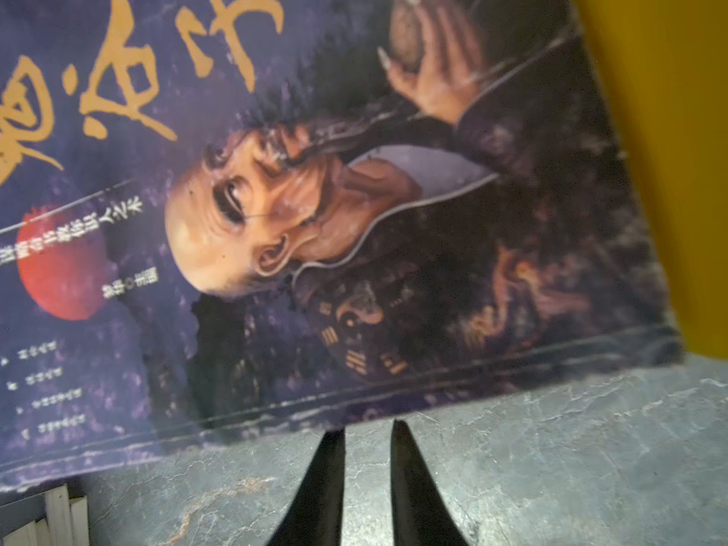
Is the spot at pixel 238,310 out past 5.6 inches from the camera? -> nope
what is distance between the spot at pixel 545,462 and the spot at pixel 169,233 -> 10.0 inches
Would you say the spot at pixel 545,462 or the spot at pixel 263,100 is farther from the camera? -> the spot at pixel 545,462
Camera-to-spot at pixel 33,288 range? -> 4.1 inches
